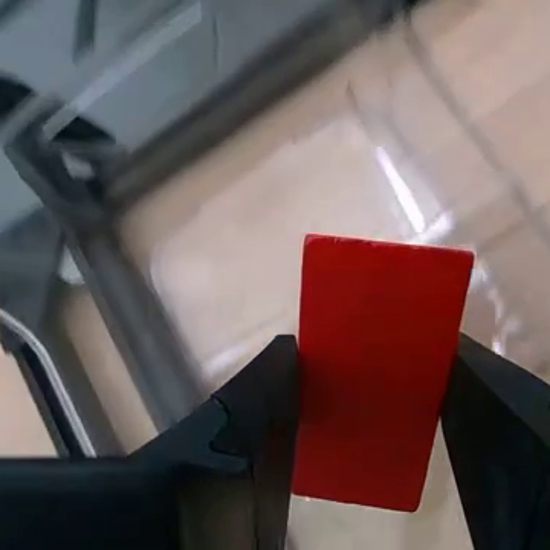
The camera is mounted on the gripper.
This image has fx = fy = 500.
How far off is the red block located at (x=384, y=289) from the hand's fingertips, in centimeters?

2.7 cm

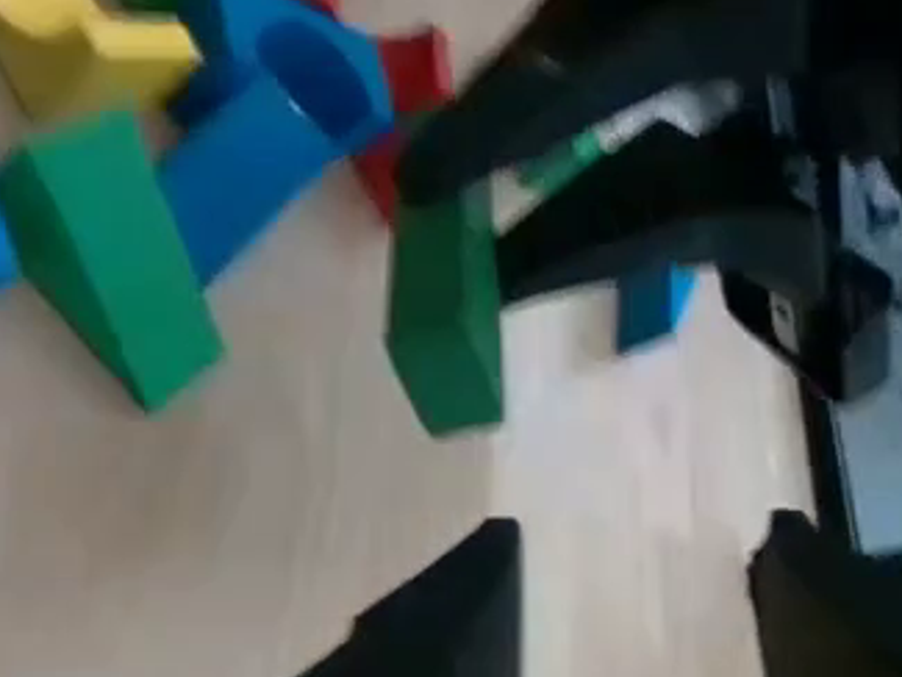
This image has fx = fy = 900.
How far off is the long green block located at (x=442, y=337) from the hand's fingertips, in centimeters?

5.3 cm

